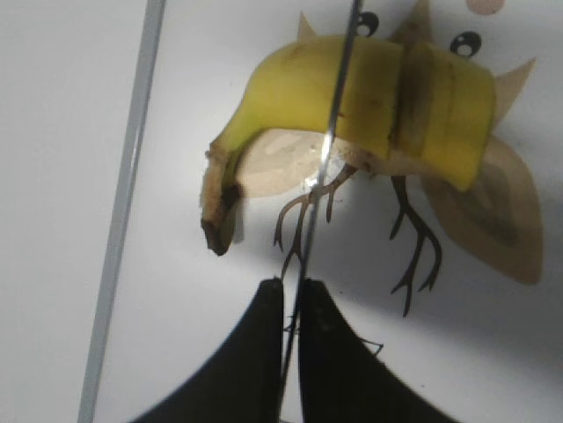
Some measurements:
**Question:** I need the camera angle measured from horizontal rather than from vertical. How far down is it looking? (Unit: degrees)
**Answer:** 75

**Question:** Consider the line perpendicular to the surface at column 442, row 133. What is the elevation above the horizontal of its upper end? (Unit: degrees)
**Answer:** 81

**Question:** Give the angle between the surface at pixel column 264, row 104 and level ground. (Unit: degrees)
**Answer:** 25

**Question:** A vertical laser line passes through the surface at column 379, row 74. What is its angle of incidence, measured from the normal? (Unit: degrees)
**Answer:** 14

